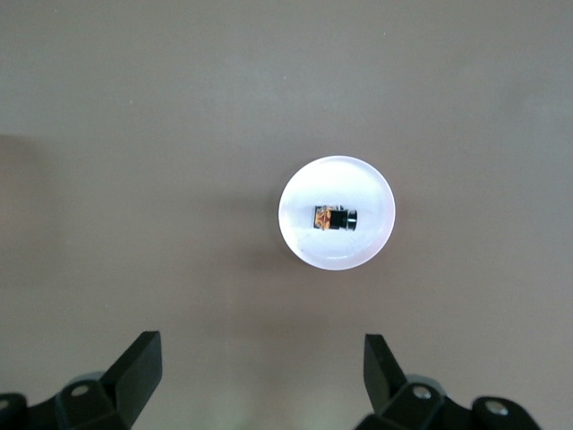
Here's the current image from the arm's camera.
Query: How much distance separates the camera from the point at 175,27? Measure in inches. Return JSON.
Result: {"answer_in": 20.3}
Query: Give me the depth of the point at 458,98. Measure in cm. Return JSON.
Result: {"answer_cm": 53.2}
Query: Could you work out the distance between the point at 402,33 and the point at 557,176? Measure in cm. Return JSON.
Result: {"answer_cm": 33.8}
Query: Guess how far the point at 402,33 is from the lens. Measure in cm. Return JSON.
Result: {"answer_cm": 51.4}
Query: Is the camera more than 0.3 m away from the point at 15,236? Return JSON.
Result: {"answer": true}
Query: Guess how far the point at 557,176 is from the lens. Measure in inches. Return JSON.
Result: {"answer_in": 21.8}
